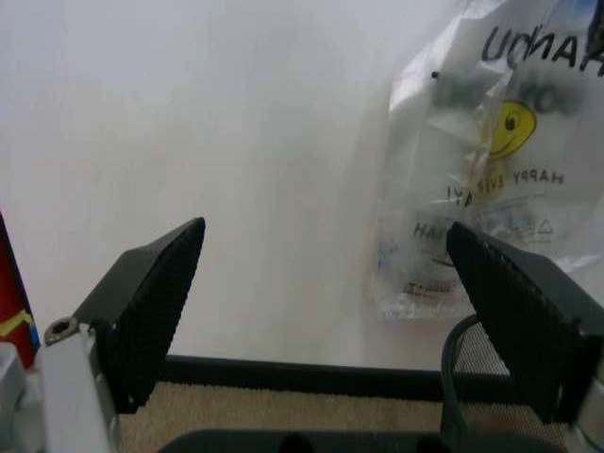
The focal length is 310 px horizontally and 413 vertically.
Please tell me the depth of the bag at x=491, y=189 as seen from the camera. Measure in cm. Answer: approx. 44.6 cm
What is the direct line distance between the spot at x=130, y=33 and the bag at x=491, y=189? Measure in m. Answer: approx. 0.547 m
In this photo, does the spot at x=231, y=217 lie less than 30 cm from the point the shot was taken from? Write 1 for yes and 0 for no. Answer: 0
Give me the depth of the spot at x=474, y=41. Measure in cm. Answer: approx. 38.5 cm
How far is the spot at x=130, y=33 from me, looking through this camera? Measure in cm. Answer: approx. 43.0 cm
